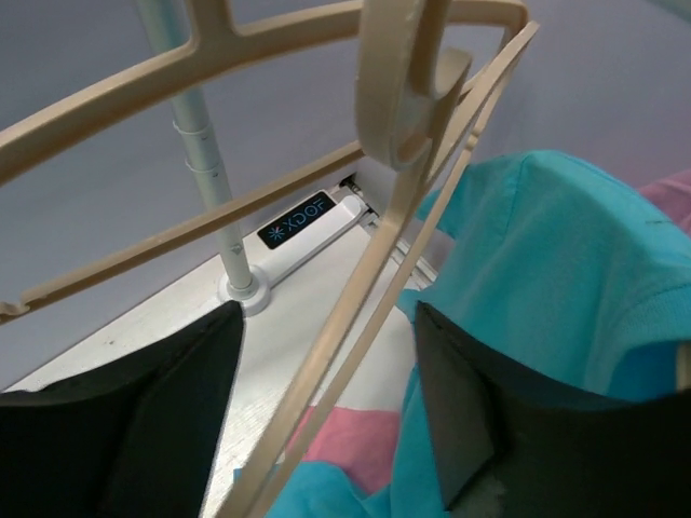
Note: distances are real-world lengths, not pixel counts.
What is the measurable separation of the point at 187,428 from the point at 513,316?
0.579ft

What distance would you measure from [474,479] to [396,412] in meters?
0.388

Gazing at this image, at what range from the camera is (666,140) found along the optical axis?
27.8 centimetres

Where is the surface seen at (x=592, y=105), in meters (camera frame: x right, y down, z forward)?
(0.179, -0.116, 0.303)

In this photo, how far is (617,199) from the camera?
15.8 cm

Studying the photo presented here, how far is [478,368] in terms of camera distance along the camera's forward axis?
8.7 cm

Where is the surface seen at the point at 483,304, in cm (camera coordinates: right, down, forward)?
(7.9, 2.3, 24.4)

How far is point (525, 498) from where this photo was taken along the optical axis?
2.57 inches

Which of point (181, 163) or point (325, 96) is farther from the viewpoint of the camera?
point (325, 96)

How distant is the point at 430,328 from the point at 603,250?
8.6 centimetres

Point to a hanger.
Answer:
(367, 302)

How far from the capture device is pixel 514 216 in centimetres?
21.9

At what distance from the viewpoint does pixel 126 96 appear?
148 millimetres

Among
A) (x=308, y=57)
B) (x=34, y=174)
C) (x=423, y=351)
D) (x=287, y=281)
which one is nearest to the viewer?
(x=423, y=351)

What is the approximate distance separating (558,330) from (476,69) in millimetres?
268

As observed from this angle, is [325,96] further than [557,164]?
Yes

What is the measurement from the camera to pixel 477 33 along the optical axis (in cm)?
34.7

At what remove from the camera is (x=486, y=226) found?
0.791 ft
